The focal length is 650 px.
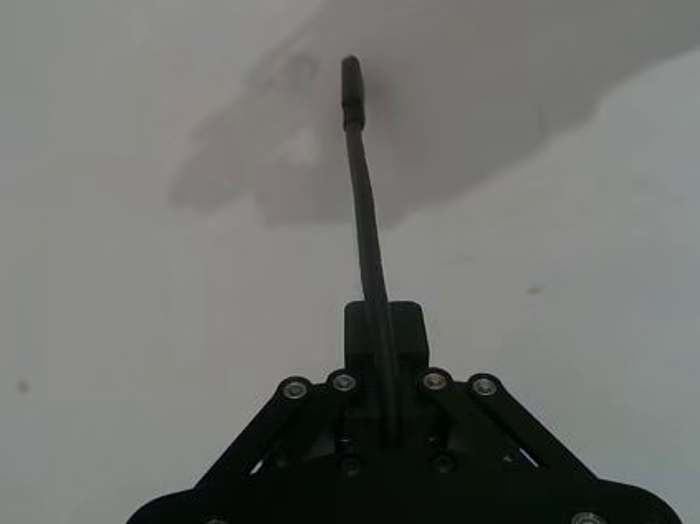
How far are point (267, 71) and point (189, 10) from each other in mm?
59

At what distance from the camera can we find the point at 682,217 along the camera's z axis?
0.584ft

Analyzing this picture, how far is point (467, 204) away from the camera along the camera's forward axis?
0.666 ft

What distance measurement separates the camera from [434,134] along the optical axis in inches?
8.43

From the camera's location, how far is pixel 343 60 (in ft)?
0.768

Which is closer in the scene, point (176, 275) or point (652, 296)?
point (652, 296)

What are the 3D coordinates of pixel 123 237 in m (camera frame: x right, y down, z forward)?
(-0.092, -0.010, 0.266)

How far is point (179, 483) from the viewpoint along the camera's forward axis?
0.230m

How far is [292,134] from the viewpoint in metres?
0.239

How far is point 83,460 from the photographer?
25.1 cm

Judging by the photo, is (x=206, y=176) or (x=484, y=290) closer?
(x=484, y=290)

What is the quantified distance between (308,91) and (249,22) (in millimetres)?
49

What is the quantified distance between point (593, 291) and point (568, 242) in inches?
0.64

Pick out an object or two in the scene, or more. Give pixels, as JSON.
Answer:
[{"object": "data cable", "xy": [368, 192]}]

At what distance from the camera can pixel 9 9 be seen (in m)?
0.347

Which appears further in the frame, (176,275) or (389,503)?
(176,275)

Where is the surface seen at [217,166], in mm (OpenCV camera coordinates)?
(-51, -37, 251)

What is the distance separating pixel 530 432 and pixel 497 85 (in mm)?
117
